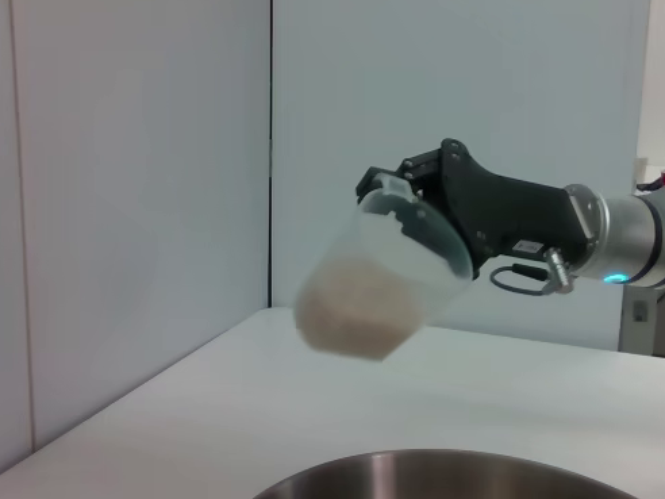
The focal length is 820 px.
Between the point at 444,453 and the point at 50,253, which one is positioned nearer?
the point at 444,453

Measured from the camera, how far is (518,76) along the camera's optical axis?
82.9cm

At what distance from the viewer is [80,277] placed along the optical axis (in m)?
0.65

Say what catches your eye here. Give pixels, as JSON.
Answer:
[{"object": "cup", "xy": [373, 281]}]

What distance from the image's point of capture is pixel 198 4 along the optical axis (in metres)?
0.75

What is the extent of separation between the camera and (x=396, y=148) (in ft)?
2.92

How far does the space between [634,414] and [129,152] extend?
481mm

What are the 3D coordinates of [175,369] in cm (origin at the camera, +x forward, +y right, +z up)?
(79.2, -15.0, -11.5)

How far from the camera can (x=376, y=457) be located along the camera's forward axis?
16.71 inches

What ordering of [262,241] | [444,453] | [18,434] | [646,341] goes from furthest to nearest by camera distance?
[646,341] > [262,241] > [18,434] > [444,453]

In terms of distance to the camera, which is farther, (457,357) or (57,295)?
(457,357)

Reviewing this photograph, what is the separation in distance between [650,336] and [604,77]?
1.27 meters

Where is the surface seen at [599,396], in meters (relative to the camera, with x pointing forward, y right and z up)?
(0.747, 0.239, -0.132)

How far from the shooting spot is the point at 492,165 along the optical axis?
86.1 cm

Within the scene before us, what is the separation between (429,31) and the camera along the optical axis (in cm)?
84.7

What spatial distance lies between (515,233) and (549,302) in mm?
387

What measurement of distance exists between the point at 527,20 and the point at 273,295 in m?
0.42

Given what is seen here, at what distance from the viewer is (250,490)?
1.896 ft
